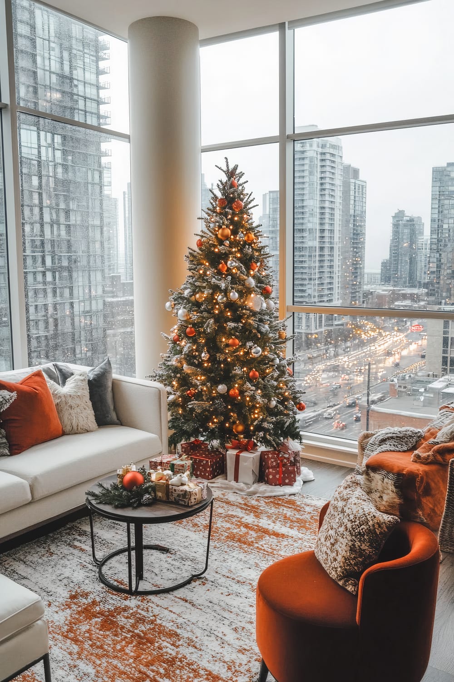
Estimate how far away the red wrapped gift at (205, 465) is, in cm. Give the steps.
Edge pixels: (192, 465), (224, 465)
Real size ≈ 26.3 cm
Apparent size = 224 - 192 = 32 px
Focal length ≈ 550 px
Depth = focal length · real size / apparent size = 550 · 26.3 / 32 = 452.0 cm
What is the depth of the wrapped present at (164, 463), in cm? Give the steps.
Edge pixels: (149, 461), (176, 458)
Real size ≈ 15.7 cm
Apparent size = √((176 - 149)² + (461 - 458)²) = 27 px
Depth = focal length · real size / apparent size = 550 · 15.7 / 27 = 319.8 cm
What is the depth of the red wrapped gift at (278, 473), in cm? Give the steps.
Edge pixels: (264, 473), (296, 473)
Real size ≈ 24.9 cm
Apparent size = 296 - 264 = 32 px
Depth = focal length · real size / apparent size = 550 · 24.9 / 32 = 428.0 cm
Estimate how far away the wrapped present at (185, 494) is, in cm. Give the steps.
Edge pixels: (169, 494), (201, 494)
Real size ≈ 17.0 cm
Apparent size = 201 - 169 = 32 px
Depth = focal length · real size / apparent size = 550 · 17.0 / 32 = 292.2 cm
